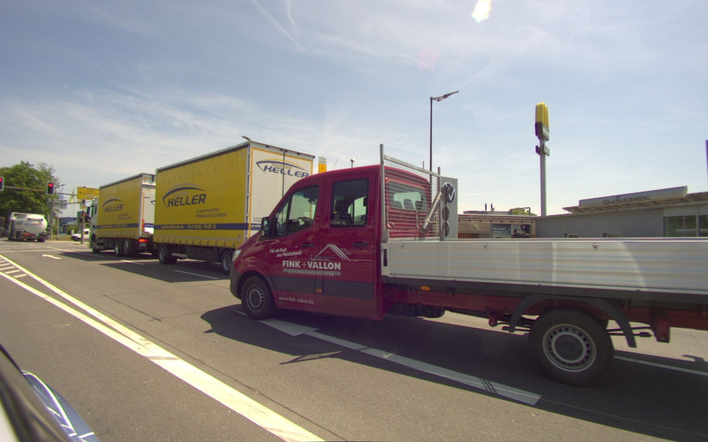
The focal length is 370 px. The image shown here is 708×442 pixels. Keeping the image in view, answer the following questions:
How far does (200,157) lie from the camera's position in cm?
1308

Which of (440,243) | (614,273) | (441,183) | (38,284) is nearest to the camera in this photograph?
(614,273)

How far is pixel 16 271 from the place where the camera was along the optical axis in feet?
41.6

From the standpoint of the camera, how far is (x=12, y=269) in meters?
13.3

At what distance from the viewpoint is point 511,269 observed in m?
3.66

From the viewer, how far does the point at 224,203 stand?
11782 millimetres

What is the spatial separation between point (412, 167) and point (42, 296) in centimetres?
844

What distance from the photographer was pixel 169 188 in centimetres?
1492

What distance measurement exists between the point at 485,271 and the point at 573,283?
0.78 metres

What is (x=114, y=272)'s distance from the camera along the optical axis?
1236cm

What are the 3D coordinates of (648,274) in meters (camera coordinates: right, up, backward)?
(2.50, -0.44, -3.07)

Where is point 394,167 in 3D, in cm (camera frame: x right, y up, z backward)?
(57, 64, -460)

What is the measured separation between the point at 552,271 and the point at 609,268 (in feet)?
1.44

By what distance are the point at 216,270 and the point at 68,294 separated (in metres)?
5.48

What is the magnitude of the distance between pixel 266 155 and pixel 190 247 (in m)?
5.20

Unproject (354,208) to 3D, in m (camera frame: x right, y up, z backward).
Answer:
(0.07, 0.14, -4.83)

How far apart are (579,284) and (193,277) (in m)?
10.4

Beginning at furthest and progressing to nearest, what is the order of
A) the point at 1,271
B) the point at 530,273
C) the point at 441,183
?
1. the point at 1,271
2. the point at 441,183
3. the point at 530,273

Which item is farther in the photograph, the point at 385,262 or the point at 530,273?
the point at 385,262

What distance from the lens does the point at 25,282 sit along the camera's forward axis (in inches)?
398

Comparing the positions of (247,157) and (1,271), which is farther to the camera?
(1,271)

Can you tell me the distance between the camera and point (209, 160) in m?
12.7

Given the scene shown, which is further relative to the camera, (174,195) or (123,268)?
(174,195)
